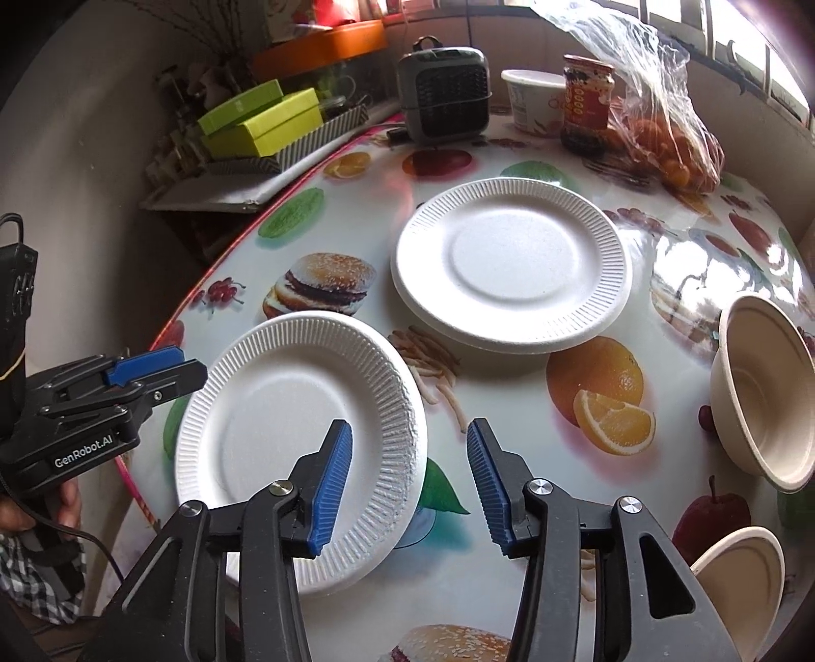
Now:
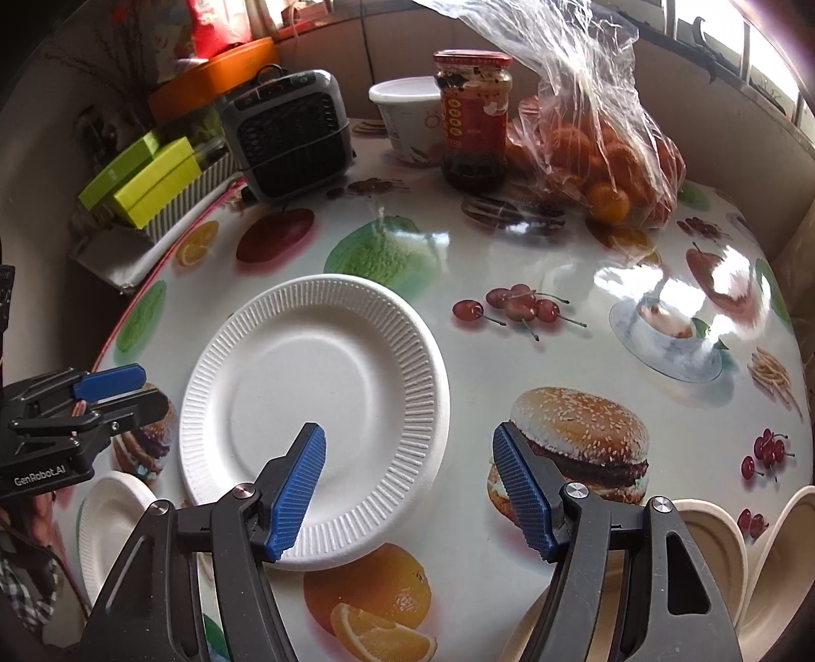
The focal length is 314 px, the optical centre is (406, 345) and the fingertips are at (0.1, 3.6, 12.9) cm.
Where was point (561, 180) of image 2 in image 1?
[645, 153]
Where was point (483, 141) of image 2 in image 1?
[595, 120]
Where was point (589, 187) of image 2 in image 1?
[664, 160]
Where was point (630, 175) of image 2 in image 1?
[689, 154]
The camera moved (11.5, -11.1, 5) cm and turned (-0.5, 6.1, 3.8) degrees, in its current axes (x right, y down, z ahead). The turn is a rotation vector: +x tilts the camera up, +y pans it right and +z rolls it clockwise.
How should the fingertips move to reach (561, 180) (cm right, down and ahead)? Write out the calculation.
Match in image 1: (645, 153)
Lens distortion: too large to triangulate
Depth ≈ 22.2 cm
Right of the camera ≈ 13.4 cm
Down from the camera ≈ -14.4 cm
Offset = (right, down, depth) - fingertips = (13.4, -14.4, 22.2) - (0.1, 3.6, 12.9) = (13.3, -18.0, 9.3) cm
Is that point where the fingertips would close? no
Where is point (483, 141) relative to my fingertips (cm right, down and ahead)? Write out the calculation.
Match in image 1: (595, 120)
Lens distortion: too large to triangulate
Depth ≈ 21.9 cm
Right of the camera ≈ 6.5 cm
Down from the camera ≈ -17.3 cm
Offset = (right, down, depth) - fingertips = (6.5, -17.3, 21.9) - (0.1, 3.6, 12.9) = (6.4, -20.9, 9.0) cm
Is that point where the fingertips would close? no
